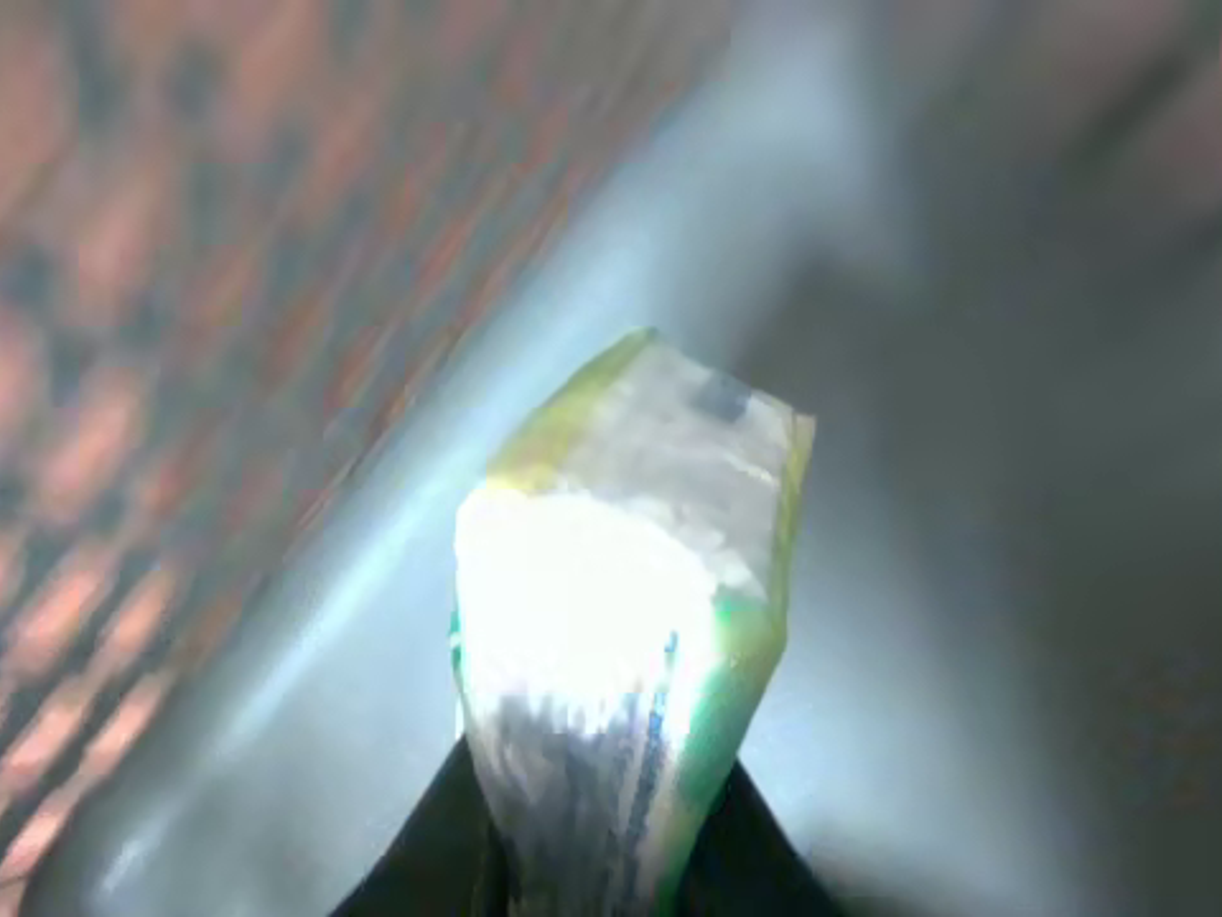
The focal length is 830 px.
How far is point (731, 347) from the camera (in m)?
0.225
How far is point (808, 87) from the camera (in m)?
0.229
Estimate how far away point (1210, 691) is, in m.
0.190
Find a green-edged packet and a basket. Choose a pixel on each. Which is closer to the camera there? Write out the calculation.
Green-edged packet: pixel (632, 587), depth ≈ 6.1 cm
Basket: pixel (976, 561), depth ≈ 20.5 cm
Depths: 6.1 < 20.5
Closer to the camera: green-edged packet
